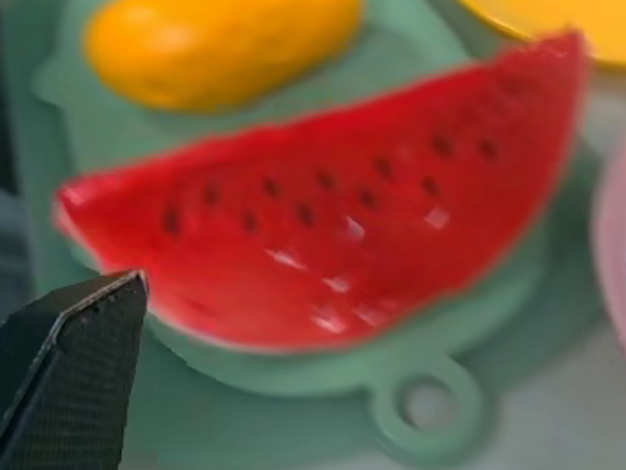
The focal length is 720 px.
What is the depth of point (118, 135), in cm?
31.2
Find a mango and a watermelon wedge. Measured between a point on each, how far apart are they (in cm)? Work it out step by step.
Mango: pixel (245, 13), depth ≈ 27.3 cm
Watermelon wedge: pixel (302, 235), depth ≈ 21.1 cm
Difference in the image plane ≈ 8.9 cm
Depth difference = 27.3 - 21.1 = 6.2 cm
Distance = √(difference in the image plane² + depth difference²) = √(8.9² + 6.2²) = 10.8 cm
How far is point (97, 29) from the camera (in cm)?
27.5
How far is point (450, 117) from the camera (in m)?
0.215
